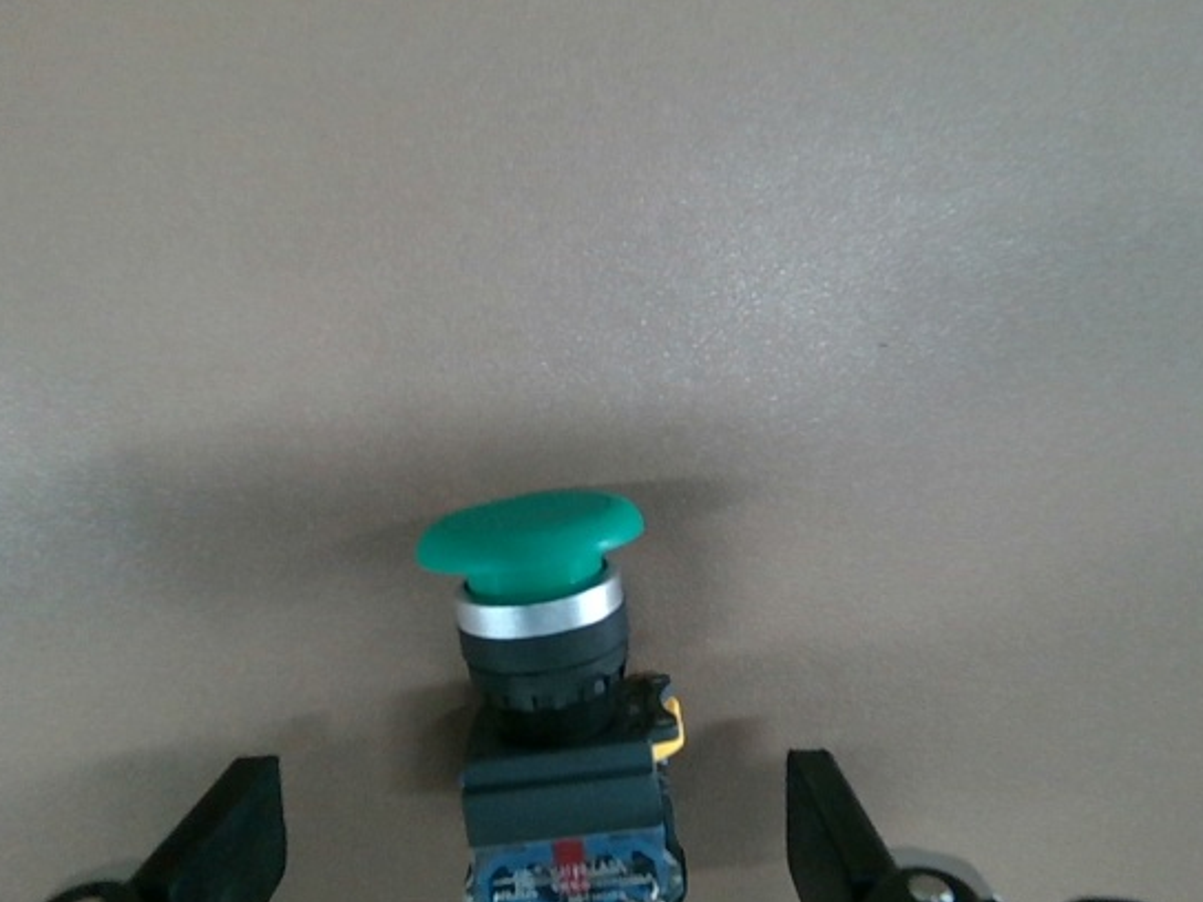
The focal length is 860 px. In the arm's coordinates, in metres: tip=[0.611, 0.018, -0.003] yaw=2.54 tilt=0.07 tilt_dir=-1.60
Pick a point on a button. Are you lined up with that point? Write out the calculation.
Button: pixel (542, 677)
Going straight down, the gripper lands at: (534, 768)
Gap right in the image: about 0.004 m
Gap up in the image: about 0.024 m
Image right, in the arm's axes = (cos(yaw), sin(yaw)) = (cos(2.54), sin(2.54)) = (-0.824, 0.566)
Image up, in the arm's axes = (-sin(yaw), cos(yaw)) = (-0.566, -0.824)
Move = gap right * image right + gap up * image up = 0.004 * (-0.824, 0.566) + 0.024 * (-0.566, -0.824) = (-0.017, -0.018) m
Target = tip + move = (0.611, 0.018) + (-0.017, -0.018) = (0.594, 0.000) m
Distance to move = sqrt((-0.017)^2 + (-0.018)^2) = 0.025 m
Lined up (within 0.02 m)? 0.025 >= 0.02, so no
